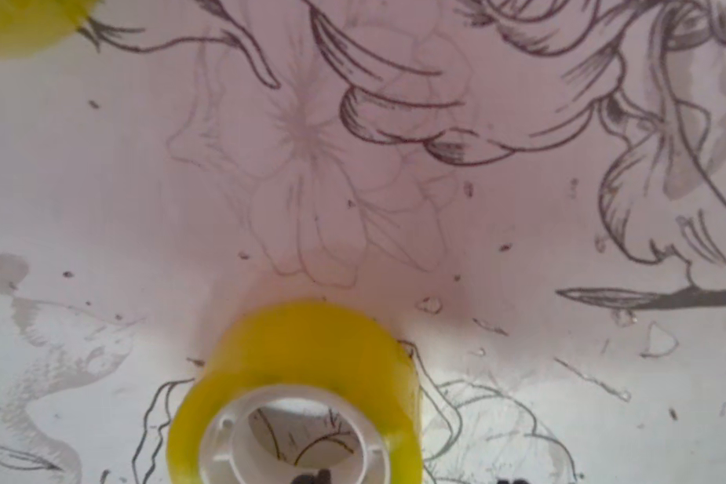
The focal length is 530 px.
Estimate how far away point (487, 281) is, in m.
0.105
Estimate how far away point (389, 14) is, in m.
0.090
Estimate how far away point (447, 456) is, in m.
0.118
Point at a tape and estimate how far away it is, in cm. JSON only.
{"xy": [308, 356], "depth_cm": 9.3}
